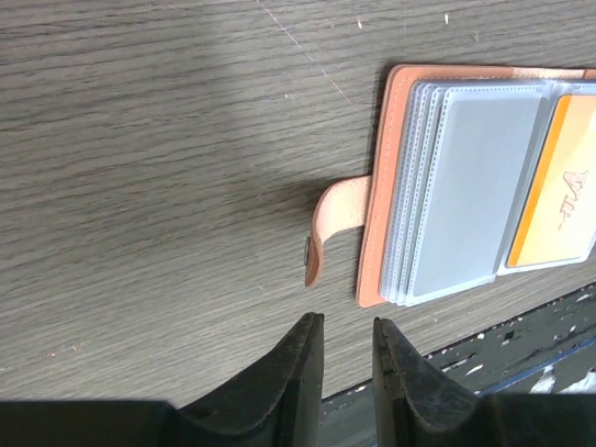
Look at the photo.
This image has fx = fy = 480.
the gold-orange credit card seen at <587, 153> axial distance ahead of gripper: 3.9 in
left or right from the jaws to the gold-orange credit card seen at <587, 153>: Right
